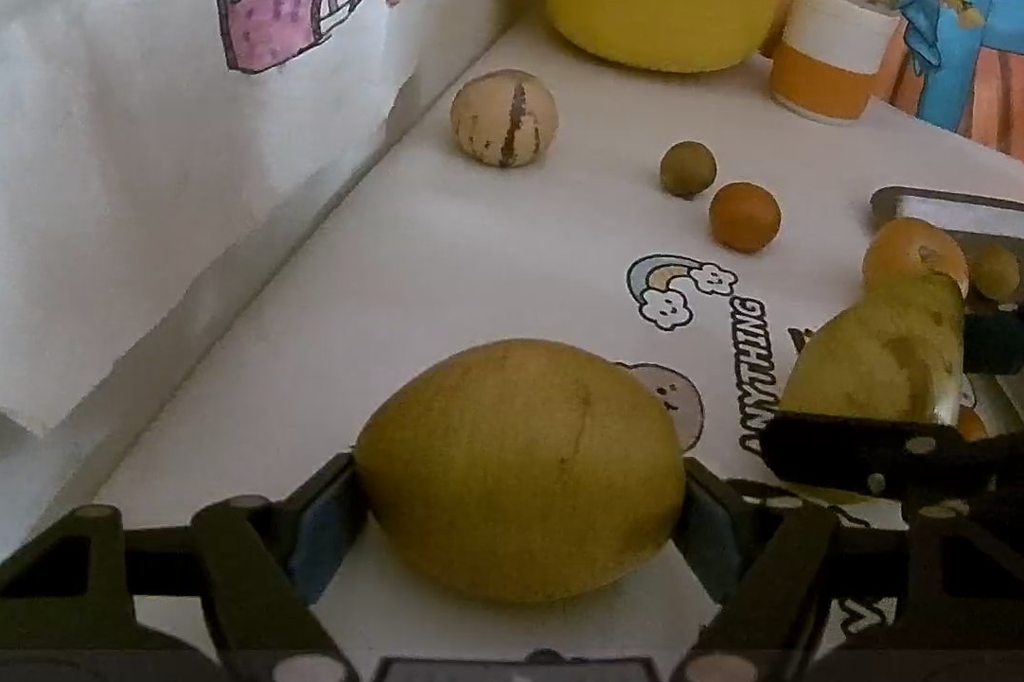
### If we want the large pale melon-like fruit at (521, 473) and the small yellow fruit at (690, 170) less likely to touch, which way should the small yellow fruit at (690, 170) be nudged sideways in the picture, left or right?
right

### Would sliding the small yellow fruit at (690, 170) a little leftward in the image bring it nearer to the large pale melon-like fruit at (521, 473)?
yes

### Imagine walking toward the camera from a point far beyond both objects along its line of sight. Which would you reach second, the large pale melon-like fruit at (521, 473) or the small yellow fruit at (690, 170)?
the large pale melon-like fruit

